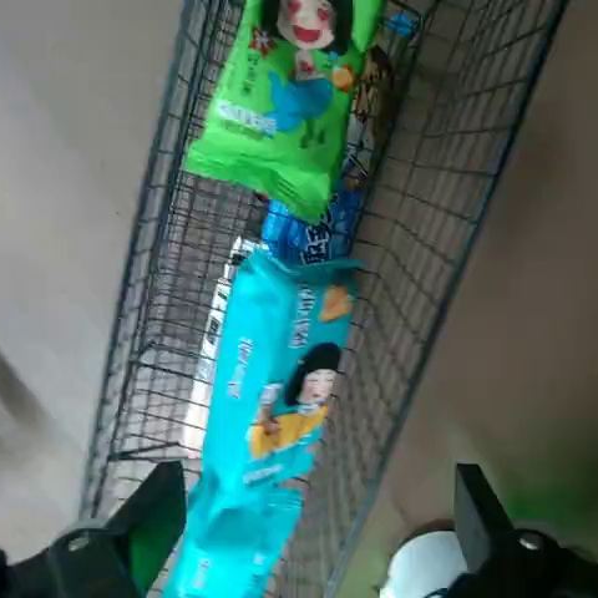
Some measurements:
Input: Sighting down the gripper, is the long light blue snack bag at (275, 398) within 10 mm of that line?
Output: nope
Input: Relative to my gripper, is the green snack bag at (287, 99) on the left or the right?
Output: left
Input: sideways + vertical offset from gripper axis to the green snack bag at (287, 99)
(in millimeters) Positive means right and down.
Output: -13, -122
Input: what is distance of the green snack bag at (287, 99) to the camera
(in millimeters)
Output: 164
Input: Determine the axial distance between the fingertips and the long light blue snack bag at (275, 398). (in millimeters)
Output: 32
